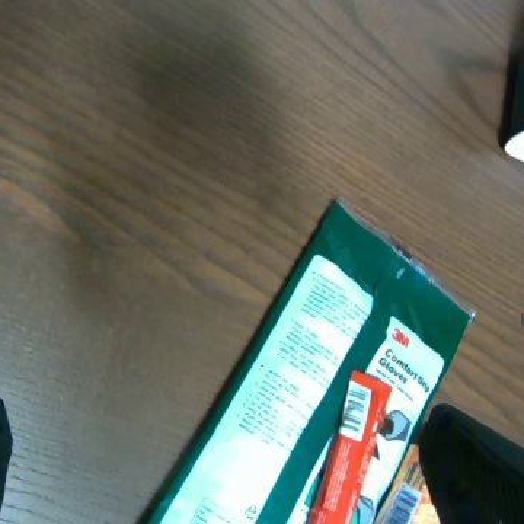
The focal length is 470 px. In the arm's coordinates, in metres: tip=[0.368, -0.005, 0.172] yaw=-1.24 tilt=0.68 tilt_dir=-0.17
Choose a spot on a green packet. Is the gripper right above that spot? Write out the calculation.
Green packet: pixel (366, 315)
Going straight down, the gripper lands at: (99, 360)
Gap right in the picture ≈ 0.169 m
Gap up in the picture ≈ 0.029 m
Picture right, in the arm's axes = (cos(yaw), sin(yaw)) = (cos(-1.24), sin(-1.24)) = (0.325, -0.946)
Picture up, in the arm's axes = (-sin(yaw), cos(yaw)) = (0.946, 0.325)
Move = gap right × picture right + gap up × picture up = 0.169 × (0.325, -0.946) + 0.029 × (0.946, 0.325) = (0.082, -0.150) m
Goal = tip + move = (0.368, -0.005) + (0.082, -0.150) = (0.450, -0.155) m
Distance to move = √(0.082² + (-0.150)²) = 0.171 m
Lined up (within 0.02 m)? 0.171 ≥ 0.02, so no
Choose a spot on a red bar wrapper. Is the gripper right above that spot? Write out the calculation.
Red bar wrapper: pixel (368, 392)
Going straight down, the gripper lands at: (99, 360)
Gap right in the picture ≈ 0.167 m
Gap up in the picture ≈ -0.020 m
Picture right, in the arm's axes = (cos(yaw), sin(yaw)) = (cos(-1.24), sin(-1.24)) = (0.325, -0.946)
Picture up, in the arm's axes = (-sin(yaw), cos(yaw)) = (0.946, 0.325)
Move = gap right × picture right + gap up × picture up = 0.167 × (0.325, -0.946) + (-0.020) × (0.946, 0.325) = (0.035, -0.164) m
Goal = tip + move = (0.368, -0.005) + (0.035, -0.164) = (0.403, -0.169) m
Distance to move = √(0.035² + (-0.164)²) = 0.168 m
Lined up (within 0.02 m)? 0.168 ≥ 0.02, so no
